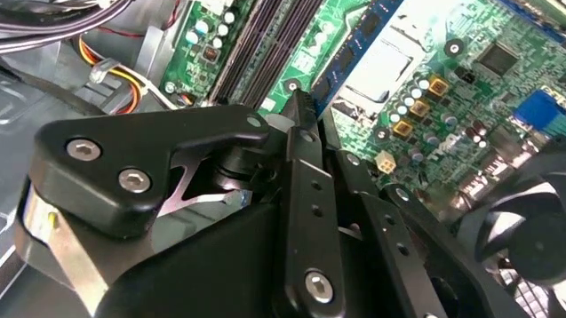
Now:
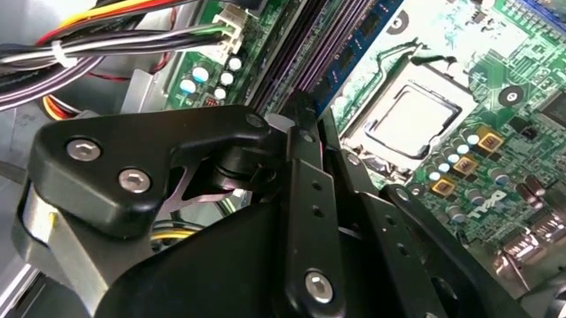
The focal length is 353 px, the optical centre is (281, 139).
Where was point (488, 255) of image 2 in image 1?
[446, 195]
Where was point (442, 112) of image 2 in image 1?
[398, 61]
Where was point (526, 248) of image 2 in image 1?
[477, 186]
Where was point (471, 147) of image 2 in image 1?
[423, 92]
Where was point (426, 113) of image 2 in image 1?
[385, 61]
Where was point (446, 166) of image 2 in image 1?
[404, 109]
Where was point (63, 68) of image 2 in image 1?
[100, 9]
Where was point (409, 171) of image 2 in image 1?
[374, 115]
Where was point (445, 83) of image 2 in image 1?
[399, 36]
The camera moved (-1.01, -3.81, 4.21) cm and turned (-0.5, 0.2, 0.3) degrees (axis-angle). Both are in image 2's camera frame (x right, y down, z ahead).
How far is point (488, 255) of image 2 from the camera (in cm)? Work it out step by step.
Same point in image 1: (446, 195)
Lens distortion: small
Corrected for the turn = (446, 195) rotated by (0.5, -0.2, -0.3) degrees = (445, 191)
Shift in y = 191 - 255 = -64 px
Pixels from centre = 191 - 139 = 52 px
Depth = (focal length · move down - pixels from centre · move ahead) / shift = (353 · (-3.81) - 52 · 4.21) / (-64) = (-1344.93 - 218.92) / (-64) = -1563.85 / (-64) = 24.4 cm
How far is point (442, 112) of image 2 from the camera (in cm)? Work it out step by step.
Same point in image 1: (398, 61)
Lens distortion: small
Corrected for the turn = (398, 61) rotated by (0.5, -0.2, -0.3) degrees = (396, 57)
Shift in y = 57 - 112 = -55 px
Pixels from centre = 57 - 139 = -82 px
Depth = (focal length · move down - pixels from centre · move ahead) / shift = (353 · (-3.81) - (-82) · 4.21) / (-55) = (-1344.93 - (-345.22)) / (-55) = -999.71 / (-55) = 18.2 cm
